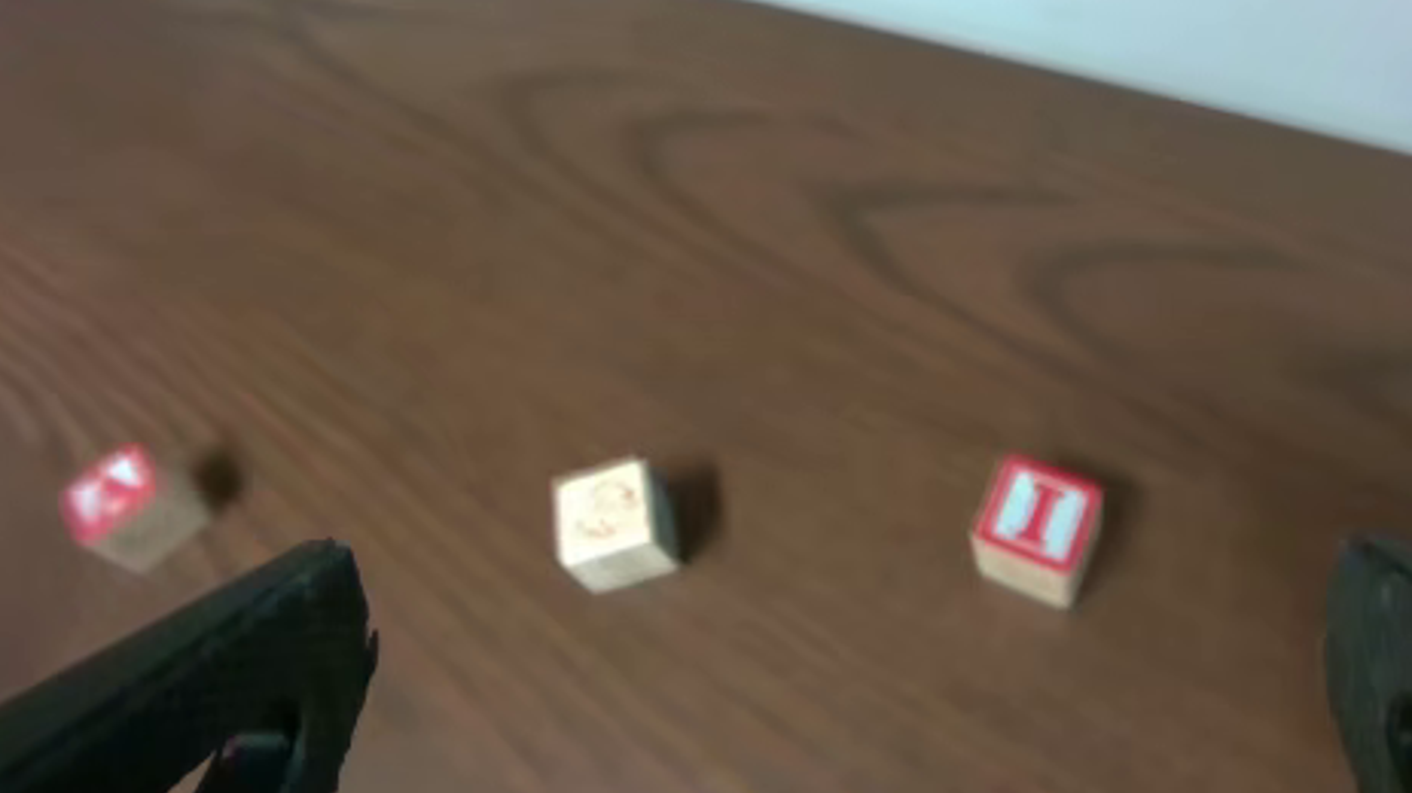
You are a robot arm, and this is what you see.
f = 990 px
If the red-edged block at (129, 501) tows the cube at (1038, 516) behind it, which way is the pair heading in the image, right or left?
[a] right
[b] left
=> [b] left
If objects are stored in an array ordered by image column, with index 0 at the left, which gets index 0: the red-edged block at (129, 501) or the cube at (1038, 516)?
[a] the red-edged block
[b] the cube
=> [a] the red-edged block
